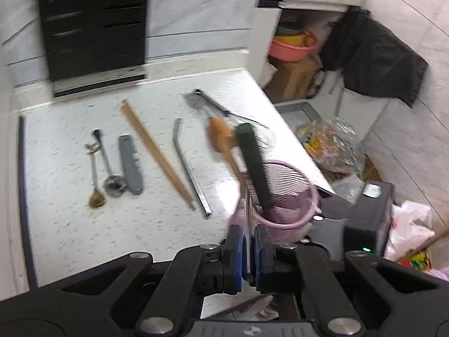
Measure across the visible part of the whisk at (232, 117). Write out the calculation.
Physical span ≈ 17.0 cm
Edge pixels: (191, 92), (274, 143)
Span in pixels = √((274 - 191)² + (143 - 92)²) = 97 px
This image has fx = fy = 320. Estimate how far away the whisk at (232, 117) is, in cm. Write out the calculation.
Depth = focal length × physical span / span in pixels = 320 × 17.0 / 97 = 56.1 cm
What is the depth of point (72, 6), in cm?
33.3
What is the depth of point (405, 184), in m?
1.310
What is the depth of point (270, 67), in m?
1.523
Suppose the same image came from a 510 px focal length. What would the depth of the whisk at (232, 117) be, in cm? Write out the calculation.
Depth = focal length × physical span / span in pixels = 510 × 17.0 / 97 = 89.4 cm
